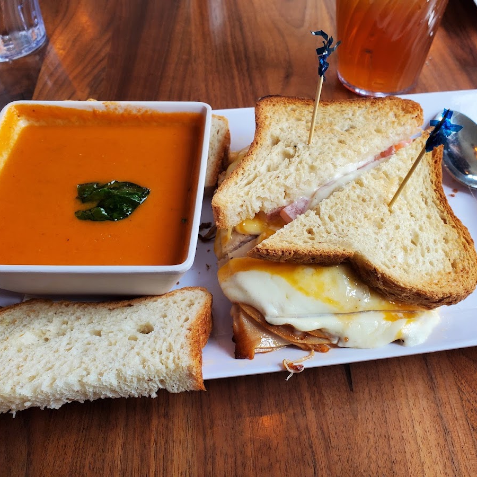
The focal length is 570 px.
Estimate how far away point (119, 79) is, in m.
0.401
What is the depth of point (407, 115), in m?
0.332
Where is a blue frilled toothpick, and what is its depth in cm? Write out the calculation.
Location: (321, 72)
Endpoints: (310, 143), (326, 34)
Apparent size = √((326 − 310)² + (143 − 34)²) = 110 px
True size ≈ 5.2 cm
Distance = focal length × true size / apparent size = 570 × 5.2 / 110 = 26.9 cm
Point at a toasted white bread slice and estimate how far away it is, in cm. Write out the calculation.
Location: (386, 234)
Endpoints: (254, 247), (472, 244)
Apparent size = √((472 − 254)² + (247 − 244)²) = 218 px
True size ≈ 11.0 cm
Distance = focal length × true size / apparent size = 570 × 11.0 / 218 = 28.8 cm
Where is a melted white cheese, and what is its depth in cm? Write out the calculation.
Location: (324, 303)
Endpoints: (219, 273), (429, 332)
Apparent size = √((429 − 219)² + (332 − 273)²) = 218 px
True size ≈ 10.2 cm
Distance = focal length × true size / apparent size = 570 × 10.2 / 218 = 26.7 cm
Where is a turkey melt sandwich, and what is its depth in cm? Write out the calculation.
Location: (338, 230)
Endpoints: (323, 102), (351, 346)
Apparent size = √((351 − 323)² + (346 − 102)²) = 246 px
True size ≈ 12.5 cm
Distance = focal length × true size / apparent size = 570 × 12.5 / 246 = 29.0 cm
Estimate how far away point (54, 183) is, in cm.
27.9
